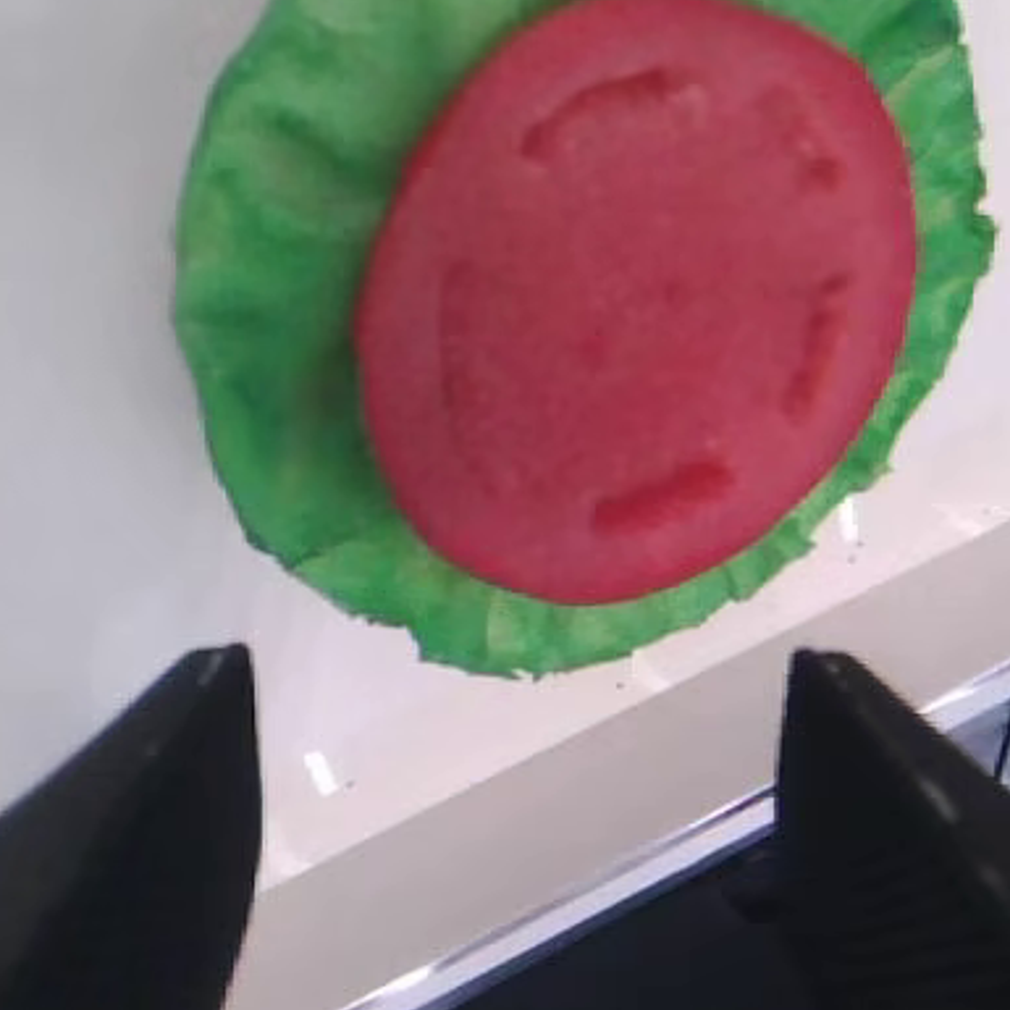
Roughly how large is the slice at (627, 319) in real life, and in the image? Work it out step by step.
Actual size ≈ 8.3 cm
Endpoints: (515, 592), (756, 10)
Size in pixels = √((756 - 515)² + (592 - 10)²) = 630 px
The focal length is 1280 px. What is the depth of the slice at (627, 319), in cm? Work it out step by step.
Distance = focal length · actual size / size in pixels = 1280 · 8.3 / 630 = 16.9 cm
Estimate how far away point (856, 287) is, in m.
0.181
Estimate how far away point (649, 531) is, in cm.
18.3
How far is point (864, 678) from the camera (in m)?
0.110
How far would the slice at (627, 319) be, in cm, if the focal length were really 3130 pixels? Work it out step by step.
Distance = focal length · actual size / size in pixels = 3130 · 8.3 / 630 = 41.2 cm
